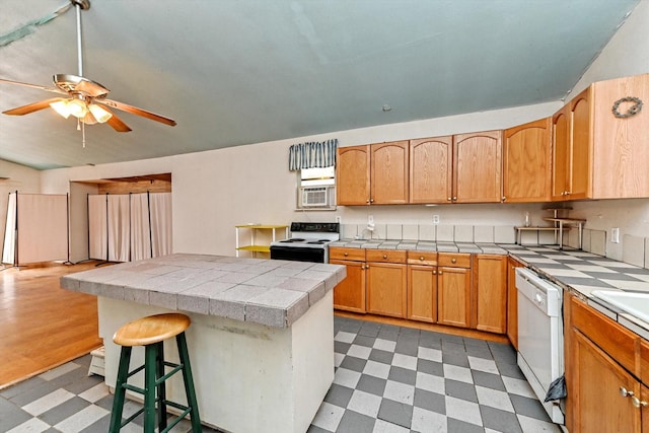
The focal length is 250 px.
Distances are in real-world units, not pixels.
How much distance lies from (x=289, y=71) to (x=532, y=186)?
258 cm

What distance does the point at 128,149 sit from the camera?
15.6 feet

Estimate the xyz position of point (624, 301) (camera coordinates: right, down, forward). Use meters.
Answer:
(1.34, 0.38, 1.12)

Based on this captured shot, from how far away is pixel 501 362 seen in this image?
2.06 m

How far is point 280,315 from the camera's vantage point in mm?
975

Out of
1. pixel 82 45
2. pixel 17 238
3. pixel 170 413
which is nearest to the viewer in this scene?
pixel 170 413

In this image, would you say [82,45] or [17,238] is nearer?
[82,45]

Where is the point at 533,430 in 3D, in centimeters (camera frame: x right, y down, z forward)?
(119, 121, 141)

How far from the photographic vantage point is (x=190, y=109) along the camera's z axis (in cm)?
323

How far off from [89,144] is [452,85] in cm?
614

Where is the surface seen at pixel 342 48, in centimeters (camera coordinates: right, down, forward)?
(15, -143, 212)

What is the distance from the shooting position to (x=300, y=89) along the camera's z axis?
2.73 metres

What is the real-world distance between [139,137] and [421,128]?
4.49 metres

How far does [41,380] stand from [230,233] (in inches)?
106

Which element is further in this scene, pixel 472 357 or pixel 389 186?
pixel 389 186

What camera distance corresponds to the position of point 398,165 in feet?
9.60

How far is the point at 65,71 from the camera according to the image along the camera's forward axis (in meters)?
2.67

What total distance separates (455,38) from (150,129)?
4269 millimetres

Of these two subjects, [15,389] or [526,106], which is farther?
[526,106]

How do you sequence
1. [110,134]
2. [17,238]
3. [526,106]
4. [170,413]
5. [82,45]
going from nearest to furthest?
[170,413] → [82,45] → [526,106] → [110,134] → [17,238]

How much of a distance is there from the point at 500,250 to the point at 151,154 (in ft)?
19.2

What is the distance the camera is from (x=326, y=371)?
5.39 feet

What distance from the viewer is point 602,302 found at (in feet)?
3.48
